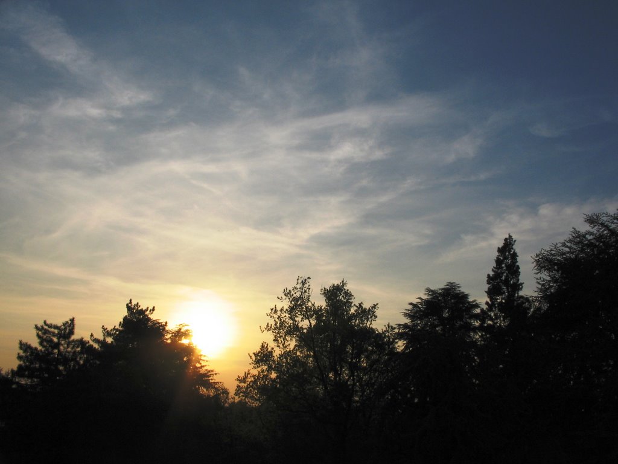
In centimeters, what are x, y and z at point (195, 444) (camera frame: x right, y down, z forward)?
(-1265, 2365, 4650)

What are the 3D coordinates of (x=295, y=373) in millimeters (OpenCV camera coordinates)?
(-1141, 11843, 35156)

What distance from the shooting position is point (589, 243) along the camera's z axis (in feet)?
65.3

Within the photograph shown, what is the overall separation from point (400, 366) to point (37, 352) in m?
43.2

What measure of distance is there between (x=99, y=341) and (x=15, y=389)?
1061 centimetres

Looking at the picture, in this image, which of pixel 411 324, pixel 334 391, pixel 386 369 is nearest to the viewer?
pixel 386 369

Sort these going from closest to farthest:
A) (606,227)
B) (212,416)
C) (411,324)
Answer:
(606,227)
(411,324)
(212,416)

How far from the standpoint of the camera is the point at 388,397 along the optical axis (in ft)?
64.4

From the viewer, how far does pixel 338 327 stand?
3641cm

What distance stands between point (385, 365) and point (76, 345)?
121 feet

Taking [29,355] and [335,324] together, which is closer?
[335,324]

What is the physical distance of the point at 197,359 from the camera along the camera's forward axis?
72.2m

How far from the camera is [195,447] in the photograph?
151 ft

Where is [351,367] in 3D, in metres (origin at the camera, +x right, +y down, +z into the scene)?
(3.63, 11.51, 35.69)

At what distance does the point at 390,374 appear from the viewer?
20.7m

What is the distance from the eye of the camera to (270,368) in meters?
35.3

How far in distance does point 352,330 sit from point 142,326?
36.4 meters

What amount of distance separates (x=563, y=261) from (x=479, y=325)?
27.3 m

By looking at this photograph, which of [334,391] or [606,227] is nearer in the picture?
[606,227]

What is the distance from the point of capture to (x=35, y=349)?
149ft

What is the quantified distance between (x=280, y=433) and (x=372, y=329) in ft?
41.9

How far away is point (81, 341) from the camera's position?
4784 centimetres
